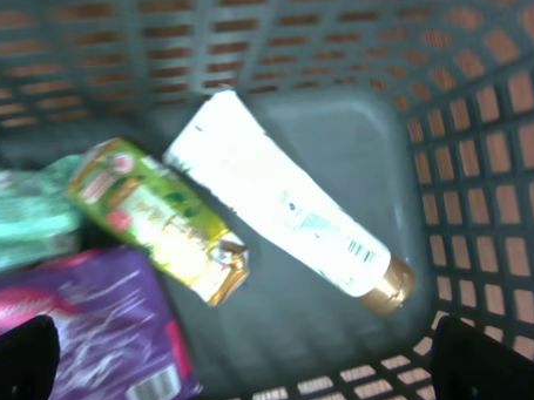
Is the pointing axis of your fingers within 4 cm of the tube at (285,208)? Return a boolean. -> false
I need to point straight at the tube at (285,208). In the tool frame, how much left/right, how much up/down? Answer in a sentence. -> It's 3.6 cm right and 6.1 cm down in the gripper's frame.
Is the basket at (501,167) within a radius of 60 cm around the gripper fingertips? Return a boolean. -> true
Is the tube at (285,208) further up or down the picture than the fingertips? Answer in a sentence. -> In the picture, the tube at (285,208) appears further up.
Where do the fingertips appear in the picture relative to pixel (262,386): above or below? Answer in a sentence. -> In the picture, the fingertips are above pixel (262,386).
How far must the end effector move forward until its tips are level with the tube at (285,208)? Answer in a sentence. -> In the pointing direction, the distance still to close between the jaws and the tube at (285,208) is 19.1 cm.
